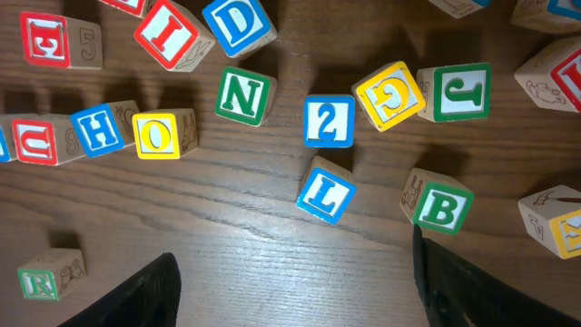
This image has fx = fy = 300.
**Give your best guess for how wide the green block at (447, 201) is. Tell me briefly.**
Around 0.030 m across.

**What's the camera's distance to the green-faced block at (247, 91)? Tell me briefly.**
About 0.174 m from the camera.

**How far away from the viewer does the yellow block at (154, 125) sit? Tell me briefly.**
Approximately 0.186 m.

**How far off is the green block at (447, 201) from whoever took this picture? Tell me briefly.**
Depth: 0.180 m.

